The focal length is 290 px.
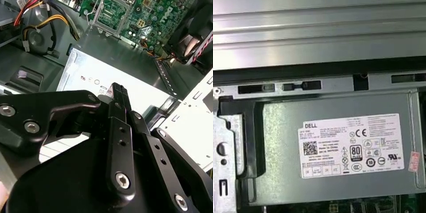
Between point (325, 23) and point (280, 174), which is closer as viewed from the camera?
point (280, 174)

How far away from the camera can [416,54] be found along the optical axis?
0.372 metres

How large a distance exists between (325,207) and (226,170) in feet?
0.575

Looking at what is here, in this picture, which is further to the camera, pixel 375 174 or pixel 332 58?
pixel 332 58

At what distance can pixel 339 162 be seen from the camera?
0.214 metres

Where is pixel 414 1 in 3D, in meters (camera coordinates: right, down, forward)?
(0.129, -0.142, 0.376)

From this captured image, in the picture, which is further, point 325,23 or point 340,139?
point 325,23

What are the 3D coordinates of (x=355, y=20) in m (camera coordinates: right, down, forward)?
(0.048, -0.115, 0.381)

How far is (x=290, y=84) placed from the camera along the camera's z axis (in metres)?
0.210

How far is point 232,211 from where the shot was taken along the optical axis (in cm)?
20.3

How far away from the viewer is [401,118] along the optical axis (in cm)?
21.2

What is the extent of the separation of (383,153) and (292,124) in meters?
0.071

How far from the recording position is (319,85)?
0.685 ft

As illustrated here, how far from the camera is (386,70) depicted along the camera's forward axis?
205 mm

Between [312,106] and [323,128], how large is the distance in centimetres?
1.8

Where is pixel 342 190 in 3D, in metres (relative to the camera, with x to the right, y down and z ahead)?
(0.017, 0.063, 0.213)

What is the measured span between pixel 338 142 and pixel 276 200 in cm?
6.3

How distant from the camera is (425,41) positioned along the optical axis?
37.2 cm

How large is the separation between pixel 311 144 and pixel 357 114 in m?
0.042

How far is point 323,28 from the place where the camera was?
384mm

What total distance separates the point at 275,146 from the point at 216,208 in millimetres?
57
